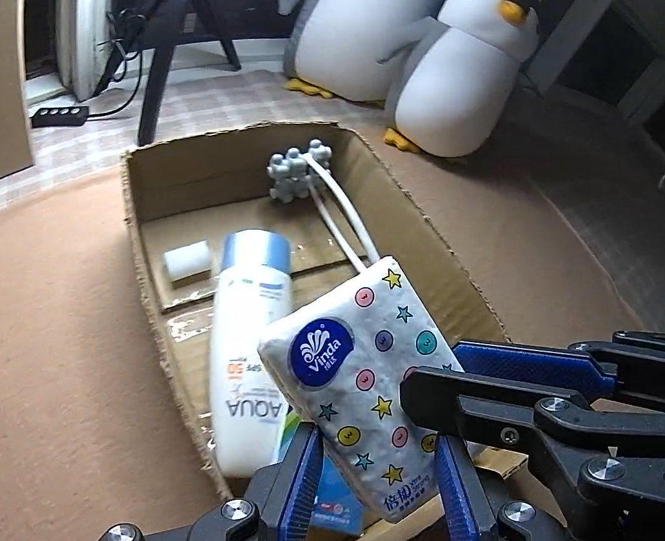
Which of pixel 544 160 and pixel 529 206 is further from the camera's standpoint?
pixel 544 160

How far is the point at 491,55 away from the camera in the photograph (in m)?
0.325

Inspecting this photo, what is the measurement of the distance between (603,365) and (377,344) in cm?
7.6

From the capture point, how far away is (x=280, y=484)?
0.083 m

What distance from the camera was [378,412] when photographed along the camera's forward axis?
0.373 ft

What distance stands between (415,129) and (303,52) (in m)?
0.166

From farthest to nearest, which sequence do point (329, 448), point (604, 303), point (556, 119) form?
point (556, 119) → point (604, 303) → point (329, 448)

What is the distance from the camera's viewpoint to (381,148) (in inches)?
16.17

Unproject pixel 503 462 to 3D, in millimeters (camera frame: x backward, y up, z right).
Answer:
(-148, -83, 75)

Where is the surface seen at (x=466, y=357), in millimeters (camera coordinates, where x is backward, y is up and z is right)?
(-132, -30, 47)

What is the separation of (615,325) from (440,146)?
0.276 m

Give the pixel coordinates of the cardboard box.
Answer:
(145, 252)

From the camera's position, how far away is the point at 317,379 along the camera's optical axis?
0.370ft

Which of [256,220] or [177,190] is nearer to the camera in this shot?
[177,190]

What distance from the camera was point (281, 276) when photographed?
235 millimetres

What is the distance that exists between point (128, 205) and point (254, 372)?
116mm

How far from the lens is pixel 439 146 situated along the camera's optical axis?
40.6cm

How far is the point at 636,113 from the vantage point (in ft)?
3.593
